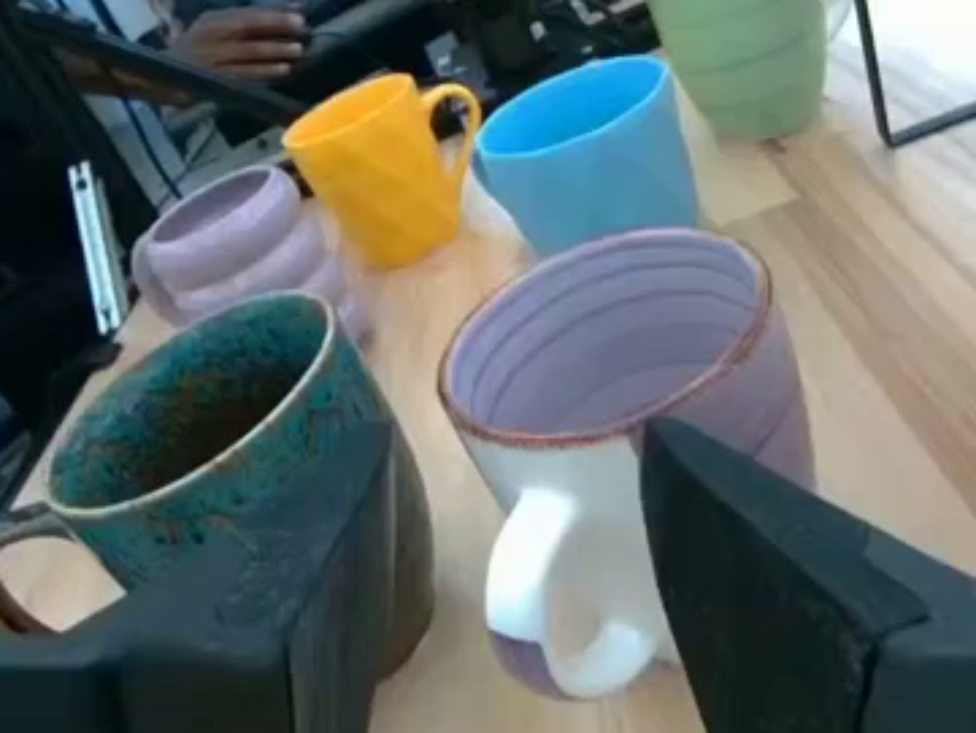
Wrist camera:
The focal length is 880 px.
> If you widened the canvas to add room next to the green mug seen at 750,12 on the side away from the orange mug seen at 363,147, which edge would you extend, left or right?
right
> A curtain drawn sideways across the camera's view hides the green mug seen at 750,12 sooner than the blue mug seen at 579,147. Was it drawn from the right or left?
right
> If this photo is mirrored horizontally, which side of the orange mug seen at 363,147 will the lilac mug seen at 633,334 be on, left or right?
left
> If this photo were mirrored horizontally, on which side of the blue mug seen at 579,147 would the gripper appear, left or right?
right
